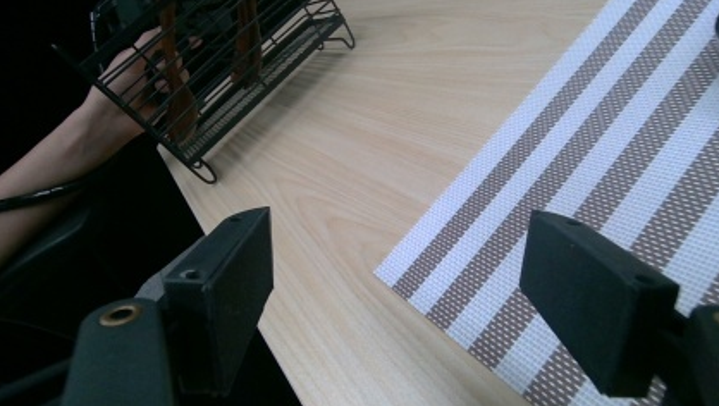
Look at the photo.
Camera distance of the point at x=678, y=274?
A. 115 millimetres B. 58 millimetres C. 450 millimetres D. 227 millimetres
A
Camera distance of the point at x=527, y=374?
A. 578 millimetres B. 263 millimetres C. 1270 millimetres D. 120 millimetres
D
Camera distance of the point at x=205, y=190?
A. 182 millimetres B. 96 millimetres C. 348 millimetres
C
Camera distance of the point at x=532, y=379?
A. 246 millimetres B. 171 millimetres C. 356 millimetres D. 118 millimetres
D
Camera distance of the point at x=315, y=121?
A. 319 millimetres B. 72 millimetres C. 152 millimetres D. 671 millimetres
A
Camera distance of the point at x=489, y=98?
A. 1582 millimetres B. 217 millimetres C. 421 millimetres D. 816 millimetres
B
